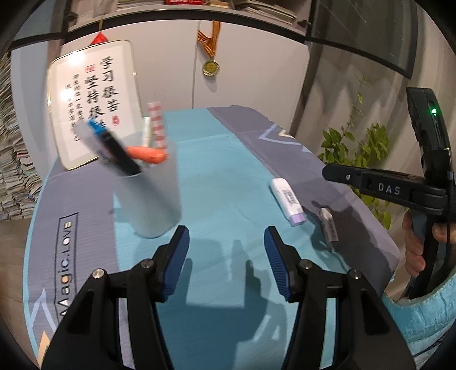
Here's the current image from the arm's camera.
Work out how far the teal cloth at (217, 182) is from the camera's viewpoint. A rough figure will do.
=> It's roughly 10 in from the lens.
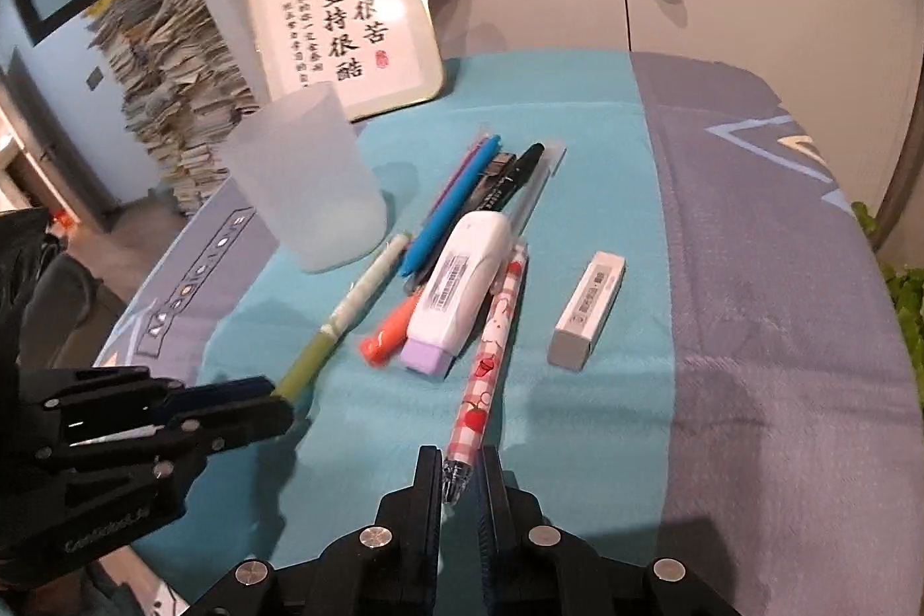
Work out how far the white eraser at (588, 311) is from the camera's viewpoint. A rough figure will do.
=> It's roughly 6 in from the lens.
